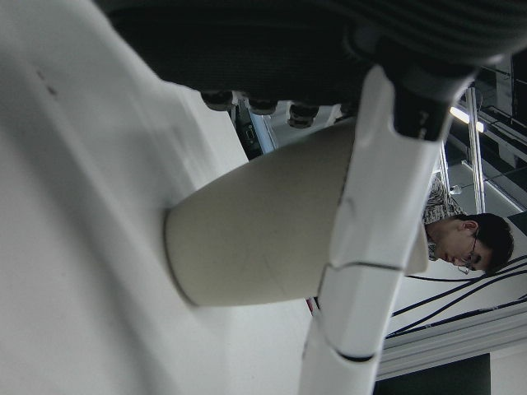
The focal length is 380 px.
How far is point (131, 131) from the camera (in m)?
0.177
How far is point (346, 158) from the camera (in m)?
0.142
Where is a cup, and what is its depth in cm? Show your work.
Pixel: (263, 223)
Endpoints: (247, 163), (306, 297)
Apparent size = sqrt((306 - 247)^2 + (297 - 163)^2) = 146 px
Physical size: about 6.3 cm
Depth = focal length * physical size / apparent size = 380 * 6.3 / 146 = 16.4 cm
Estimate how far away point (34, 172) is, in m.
0.108
